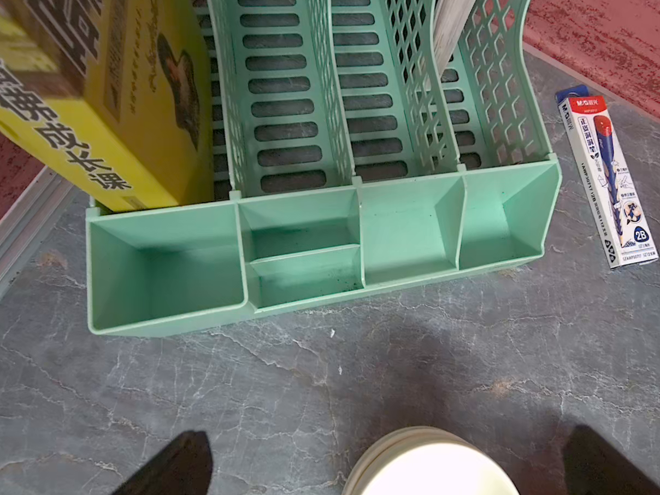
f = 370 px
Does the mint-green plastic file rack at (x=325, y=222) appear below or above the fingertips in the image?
above
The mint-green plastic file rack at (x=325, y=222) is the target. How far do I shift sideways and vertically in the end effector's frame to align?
left: 1.9 in, down: 1.5 in
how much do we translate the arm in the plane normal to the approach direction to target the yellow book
left: 4.2 in, up: 3.8 in
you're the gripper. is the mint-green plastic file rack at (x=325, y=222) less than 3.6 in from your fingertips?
nope
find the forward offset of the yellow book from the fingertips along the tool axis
2.7 in
